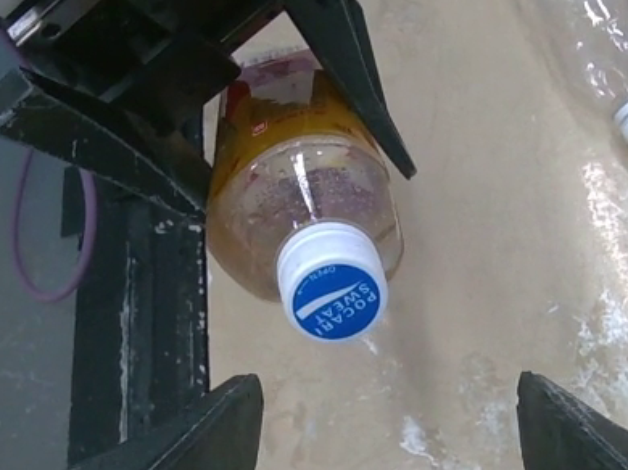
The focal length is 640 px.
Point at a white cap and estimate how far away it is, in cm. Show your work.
Pixel: (332, 279)
Endpoints: (317, 222), (346, 338)
Apparent span = sqrt((346 - 317)^2 + (338 - 222)^2) = 120 px
Real span ≈ 3.4 cm
Depth = focal length * real span / apparent span = 640 * 3.4 / 120 = 18.1 cm
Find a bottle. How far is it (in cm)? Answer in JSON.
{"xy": [303, 230], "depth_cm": 18.1}
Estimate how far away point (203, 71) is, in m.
0.250
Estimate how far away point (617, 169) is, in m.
0.394
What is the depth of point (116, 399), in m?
0.449
